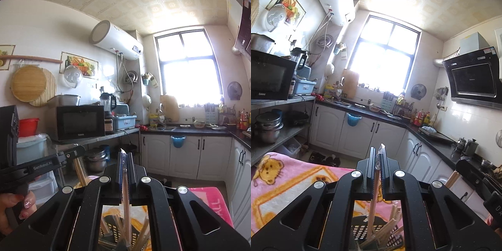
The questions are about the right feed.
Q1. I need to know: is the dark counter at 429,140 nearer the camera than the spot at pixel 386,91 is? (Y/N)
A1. Y

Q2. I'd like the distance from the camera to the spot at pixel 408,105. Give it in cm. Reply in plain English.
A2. The spot at pixel 408,105 appears at a camera distance of 197.3 centimetres.

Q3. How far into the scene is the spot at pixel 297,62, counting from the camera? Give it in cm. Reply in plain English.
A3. Looking through the camera, the spot at pixel 297,62 is about 54.1 centimetres away.

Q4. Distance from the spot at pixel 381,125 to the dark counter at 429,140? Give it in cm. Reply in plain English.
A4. Going straight from the dark counter at 429,140 to the spot at pixel 381,125 covers 66.4 centimetres.

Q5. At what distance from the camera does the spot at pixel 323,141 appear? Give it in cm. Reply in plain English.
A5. Relative to the camera, the spot at pixel 323,141 sits at a depth of 149.8 centimetres.

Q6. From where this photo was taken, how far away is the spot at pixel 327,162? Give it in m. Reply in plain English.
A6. The camera is separated from the spot at pixel 327,162 by 1.389 metres.

